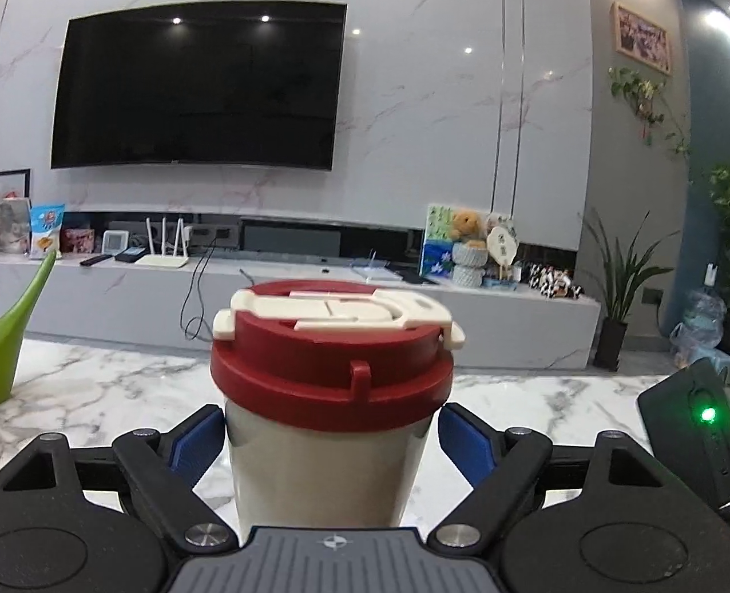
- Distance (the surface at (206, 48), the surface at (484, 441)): 1.68 m
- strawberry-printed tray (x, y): no strawberry-printed tray in view
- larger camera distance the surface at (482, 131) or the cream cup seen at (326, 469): the surface at (482, 131)
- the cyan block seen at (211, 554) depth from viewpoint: not in frame
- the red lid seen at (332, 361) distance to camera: 0.10 m
